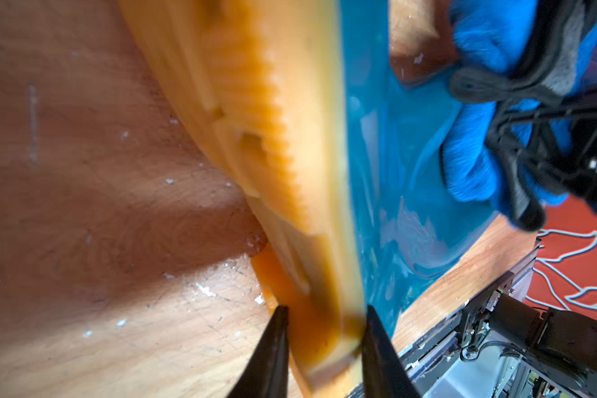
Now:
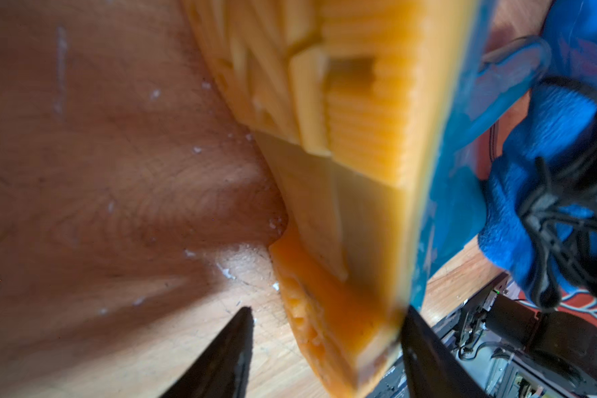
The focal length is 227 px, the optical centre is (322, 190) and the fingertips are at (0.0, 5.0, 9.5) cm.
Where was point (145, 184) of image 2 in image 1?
[120, 217]
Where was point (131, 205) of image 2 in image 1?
[108, 236]
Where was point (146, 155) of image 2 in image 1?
[119, 190]
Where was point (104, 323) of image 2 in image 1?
[90, 344]
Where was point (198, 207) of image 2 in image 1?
[174, 233]
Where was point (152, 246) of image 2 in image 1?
[131, 272]
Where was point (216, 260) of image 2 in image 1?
[195, 280]
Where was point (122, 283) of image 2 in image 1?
[104, 307]
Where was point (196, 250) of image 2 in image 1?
[175, 272]
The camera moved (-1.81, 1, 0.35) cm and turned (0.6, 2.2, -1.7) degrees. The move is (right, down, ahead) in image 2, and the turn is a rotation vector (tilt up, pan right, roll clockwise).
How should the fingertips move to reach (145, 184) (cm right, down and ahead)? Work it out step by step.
Match in image 1: (120, 217)
Lens distortion: small
With the camera's turn undone = (120, 217) rotated by (-0.6, -2.2, 1.7) degrees = (103, 214)
Parallax in x = 103 - 145 = -42 px
Pixels from centre = 103 - 322 = -219 px
Depth = (focal length · move right - pixels from centre · move ahead) / parallax = (227 · (-1.81) - (-219) · 0.35) / (-42) = (-410.87 - (-76.65)) / (-42) = -334.22 / (-42) = 8.0 cm
Right of the camera = (x - centre x) · depth / focal length = (145 - 322) · 8.0 / 227 = -6.2 cm
Down from the camera = (y - centre y) · depth / focal length = (184 - 190) · 8.0 / 227 = -0.2 cm
Offset = (right, down, depth) - fingertips = (-6.2, -0.2, 8.0) - (0.0, 5.0, 9.5) = (-6.2, -5.2, -1.5) cm
If I closed now, would that point be between the fingertips? no
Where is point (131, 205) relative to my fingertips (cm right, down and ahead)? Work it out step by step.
Match in image 1: (108, 236)
Lens distortion: small
With the camera's turn undone = (108, 236) rotated by (-0.6, -2.2, 1.7) degrees = (89, 234)
Parallax in x = 89 - 131 = -42 px
Pixels from centre = 89 - 322 = -233 px
Depth = (focal length · move right - pixels from centre · move ahead) / parallax = (227 · (-1.81) - (-233) · 0.35) / (-42) = (-410.87 - (-81.55)) / (-42) = -329.32 / (-42) = 7.8 cm
Right of the camera = (x - centre x) · depth / focal length = (131 - 322) · 7.8 / 227 = -6.6 cm
Down from the camera = (y - centre y) · depth / focal length = (205 - 190) · 7.8 / 227 = 0.5 cm
Offset = (right, down, depth) - fingertips = (-6.6, 0.5, 7.8) - (0.0, 5.0, 9.5) = (-6.6, -4.5, -1.7) cm
If I closed now, would that point be between the fingertips? no
